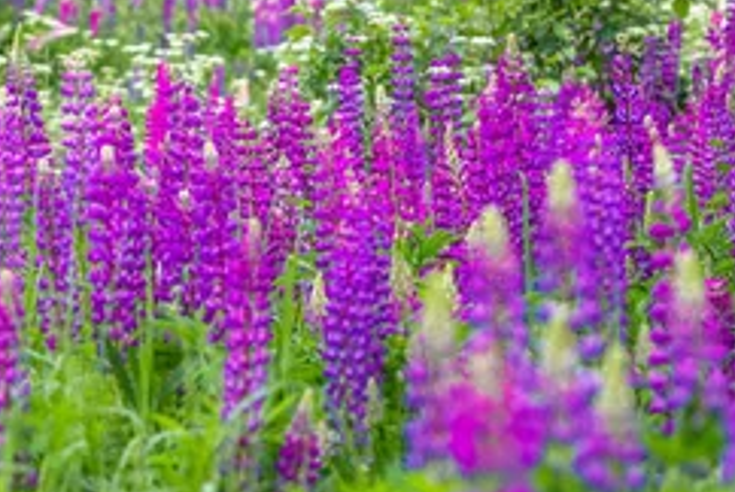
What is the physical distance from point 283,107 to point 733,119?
1.45 meters

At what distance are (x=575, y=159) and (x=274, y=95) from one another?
1.55m

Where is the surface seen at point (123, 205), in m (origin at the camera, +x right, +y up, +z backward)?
(-0.63, 0.11, -4.56)

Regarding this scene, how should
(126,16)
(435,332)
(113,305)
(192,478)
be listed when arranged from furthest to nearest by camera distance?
(126,16), (113,305), (192,478), (435,332)

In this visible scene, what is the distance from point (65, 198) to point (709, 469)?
2610 millimetres

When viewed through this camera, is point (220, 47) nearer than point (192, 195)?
No

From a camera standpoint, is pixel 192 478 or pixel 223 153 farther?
pixel 223 153

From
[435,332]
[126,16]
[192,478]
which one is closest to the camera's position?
[435,332]

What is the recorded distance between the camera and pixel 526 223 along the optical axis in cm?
480

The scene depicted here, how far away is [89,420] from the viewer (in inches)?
148

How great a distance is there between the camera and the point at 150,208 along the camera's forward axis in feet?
15.2

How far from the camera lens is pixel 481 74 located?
7.43 metres

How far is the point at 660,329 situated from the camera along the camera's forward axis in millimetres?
3491

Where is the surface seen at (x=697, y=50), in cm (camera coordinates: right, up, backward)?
(164, 98, -924)

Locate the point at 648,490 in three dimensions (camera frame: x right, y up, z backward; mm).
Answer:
(436, -382, -2852)

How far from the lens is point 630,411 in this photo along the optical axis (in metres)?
2.54

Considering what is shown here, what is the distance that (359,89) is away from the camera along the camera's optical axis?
611 centimetres

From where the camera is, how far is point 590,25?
7721 mm

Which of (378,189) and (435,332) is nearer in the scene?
(435,332)

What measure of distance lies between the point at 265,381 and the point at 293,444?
343mm

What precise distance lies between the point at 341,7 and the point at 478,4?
2.10ft

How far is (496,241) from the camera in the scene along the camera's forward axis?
8.83ft

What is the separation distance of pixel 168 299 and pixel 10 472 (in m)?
1.35
